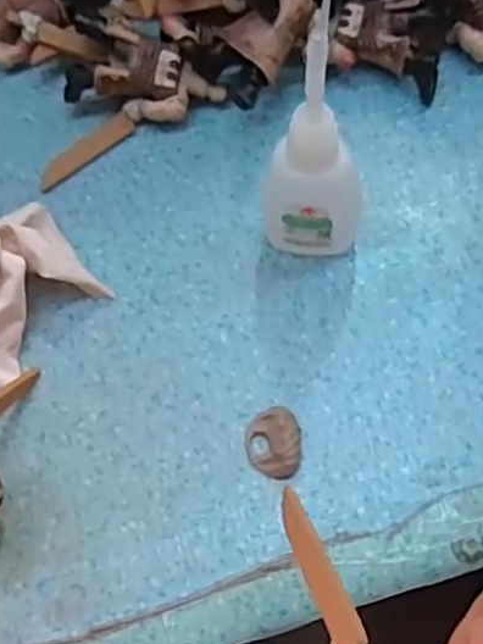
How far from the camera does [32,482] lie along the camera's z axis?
258 millimetres

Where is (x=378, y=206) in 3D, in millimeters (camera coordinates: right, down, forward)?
(53, -44, 291)

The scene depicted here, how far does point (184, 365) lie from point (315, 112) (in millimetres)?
98

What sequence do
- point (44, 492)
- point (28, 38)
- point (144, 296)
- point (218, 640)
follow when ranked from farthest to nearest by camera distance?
point (28, 38), point (144, 296), point (44, 492), point (218, 640)

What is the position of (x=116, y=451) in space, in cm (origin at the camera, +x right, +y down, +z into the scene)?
(-4.4, 4.6, 26.0)

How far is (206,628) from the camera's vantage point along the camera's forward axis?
23.4 centimetres

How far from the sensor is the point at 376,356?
267 mm

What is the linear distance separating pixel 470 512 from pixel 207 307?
0.119 metres

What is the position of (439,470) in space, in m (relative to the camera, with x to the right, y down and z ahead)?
(0.068, 0.051, 0.249)

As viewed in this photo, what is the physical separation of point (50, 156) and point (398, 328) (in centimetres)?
15.4

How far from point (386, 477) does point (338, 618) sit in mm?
93

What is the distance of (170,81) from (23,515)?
6.72 inches

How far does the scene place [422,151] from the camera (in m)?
0.299

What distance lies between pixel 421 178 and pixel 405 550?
0.468 feet

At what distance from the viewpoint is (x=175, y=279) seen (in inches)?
11.24

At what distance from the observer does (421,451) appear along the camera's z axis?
0.252 metres

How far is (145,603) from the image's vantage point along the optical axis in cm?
23.8

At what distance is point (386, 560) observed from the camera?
238mm

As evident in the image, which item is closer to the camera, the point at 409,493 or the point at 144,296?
the point at 409,493

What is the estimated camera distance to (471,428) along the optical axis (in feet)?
0.833

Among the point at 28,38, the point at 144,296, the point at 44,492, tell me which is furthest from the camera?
the point at 28,38

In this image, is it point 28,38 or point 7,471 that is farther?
point 28,38

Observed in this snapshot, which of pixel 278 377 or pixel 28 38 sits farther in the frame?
pixel 28 38
